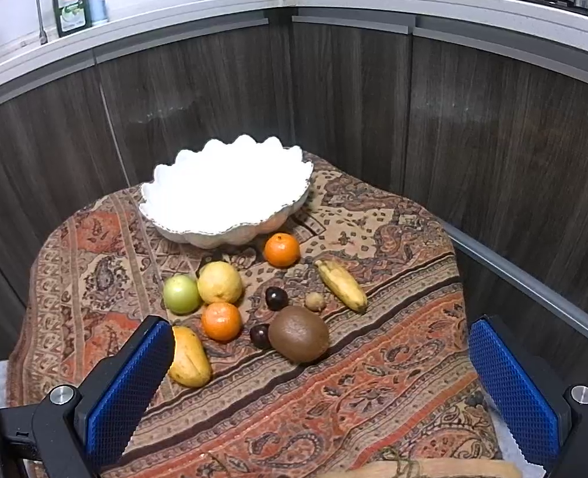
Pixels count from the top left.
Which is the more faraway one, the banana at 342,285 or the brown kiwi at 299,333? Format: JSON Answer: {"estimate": "banana"}
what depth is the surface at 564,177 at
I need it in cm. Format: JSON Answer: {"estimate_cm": 36.3}
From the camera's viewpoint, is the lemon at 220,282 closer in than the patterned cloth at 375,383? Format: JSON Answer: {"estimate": false}
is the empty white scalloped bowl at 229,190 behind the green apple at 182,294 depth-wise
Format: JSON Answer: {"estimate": true}
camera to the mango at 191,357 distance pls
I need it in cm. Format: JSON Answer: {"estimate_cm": 35.3}
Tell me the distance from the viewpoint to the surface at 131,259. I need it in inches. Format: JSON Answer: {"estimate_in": 20.7}
